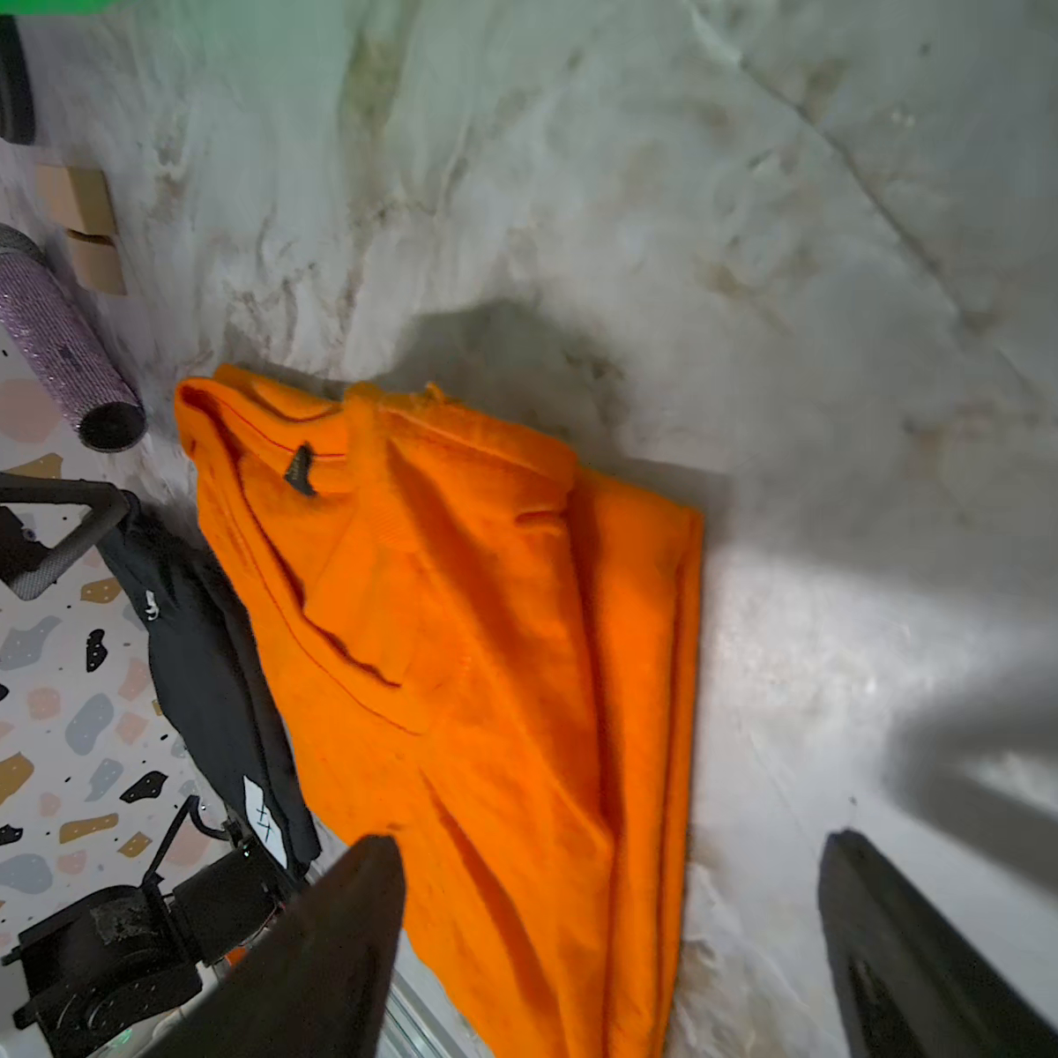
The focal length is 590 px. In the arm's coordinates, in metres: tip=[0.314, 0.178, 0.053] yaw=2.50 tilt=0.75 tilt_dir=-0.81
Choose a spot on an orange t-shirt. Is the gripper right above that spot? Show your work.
Orange t-shirt: at (470, 589)
Where the gripper would land: (741, 743)
Error right in the image: about -0.048 m
Error up in the image: about 0.026 m
Image right, in the arm's axes = (cos(yaw), sin(yaw)) = (cos(2.50), sin(2.50)) = (-0.801, 0.598)
Image up, in the arm's axes = (-sin(yaw), cos(yaw)) = (-0.598, -0.801)
Move = error right * image right + error up * image up = -0.048 * (-0.801, 0.598) + 0.026 * (-0.598, -0.801) = (0.023, -0.050) m
Goal = tip + move = (0.314, 0.178) + (0.023, -0.050) = (0.337, 0.128) m
Distance to move = sqrt(0.023^2 + (-0.050)^2) = 0.055 m
Lined up (within 0.02 m)? 0.055 >= 0.02, so no
